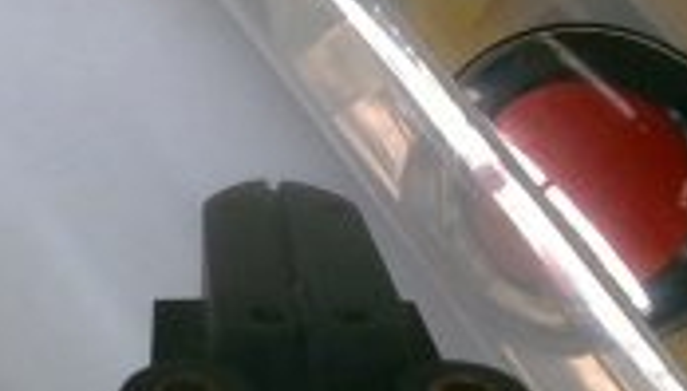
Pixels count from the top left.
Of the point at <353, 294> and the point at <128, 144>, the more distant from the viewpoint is the point at <128, 144>.
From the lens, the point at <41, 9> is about 30.1 cm away.
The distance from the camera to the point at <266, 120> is 29.9 cm.
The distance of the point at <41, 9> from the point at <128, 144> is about 6.2 cm.
